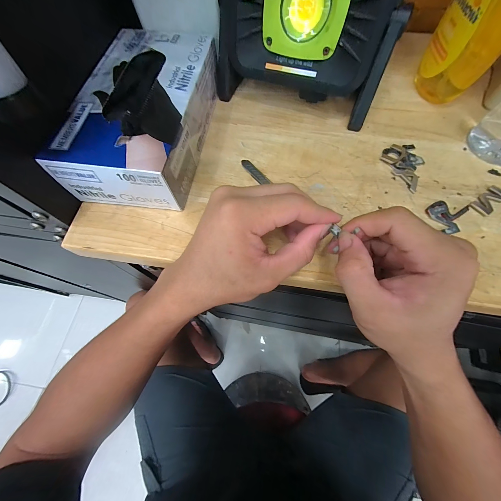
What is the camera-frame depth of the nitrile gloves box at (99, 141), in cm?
26.2
